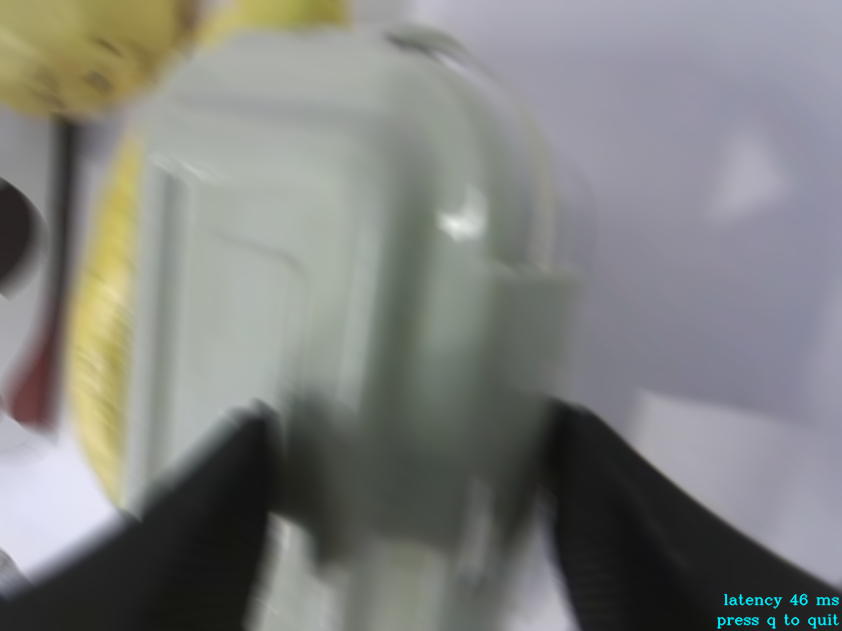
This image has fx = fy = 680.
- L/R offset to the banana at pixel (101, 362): Left 9.8 cm.
